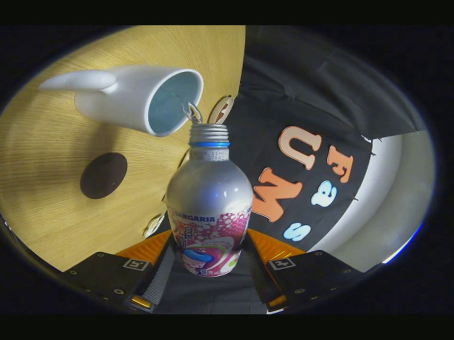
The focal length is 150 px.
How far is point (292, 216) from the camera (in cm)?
85.5
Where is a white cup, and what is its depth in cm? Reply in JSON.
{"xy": [140, 96], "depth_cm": 8.0}
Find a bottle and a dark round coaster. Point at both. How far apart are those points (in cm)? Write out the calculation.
Bottle: at (208, 208), depth ≈ 9.0 cm
Dark round coaster: at (103, 175), depth ≈ 22.5 cm
Difference across the image ≈ 17.9 cm
Depth difference = 22.5 - 9.0 = 13.5 cm
Distance = sqrt(difference across the image^2 + depth difference^2) = sqrt(17.9^2 + 13.5^2) = 22.4 cm
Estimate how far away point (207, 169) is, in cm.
9.8
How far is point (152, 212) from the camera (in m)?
0.625
